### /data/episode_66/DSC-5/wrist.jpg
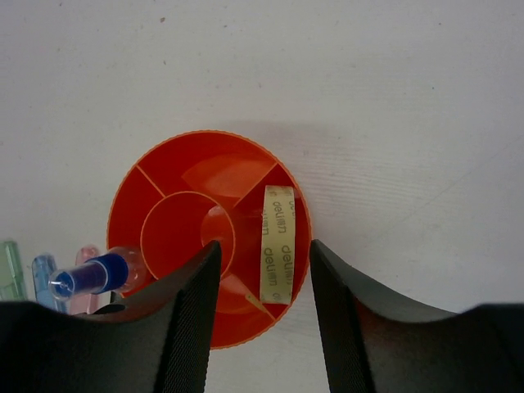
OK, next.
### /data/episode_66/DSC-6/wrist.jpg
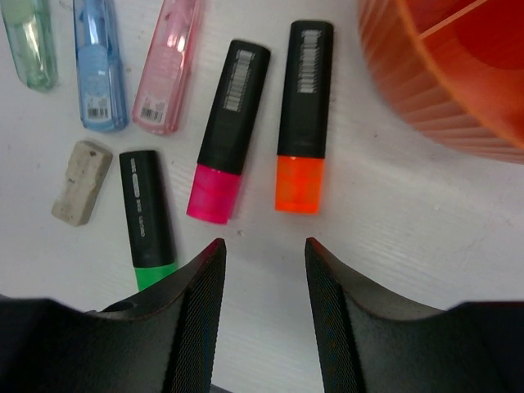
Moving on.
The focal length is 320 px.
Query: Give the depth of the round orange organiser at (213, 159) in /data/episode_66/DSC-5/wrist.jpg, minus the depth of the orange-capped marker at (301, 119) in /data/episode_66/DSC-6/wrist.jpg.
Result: 112 millimeters.
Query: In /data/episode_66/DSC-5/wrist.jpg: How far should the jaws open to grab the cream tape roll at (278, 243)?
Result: 18 millimeters.
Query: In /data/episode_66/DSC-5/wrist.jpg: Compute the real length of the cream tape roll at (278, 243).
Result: 72 millimeters.
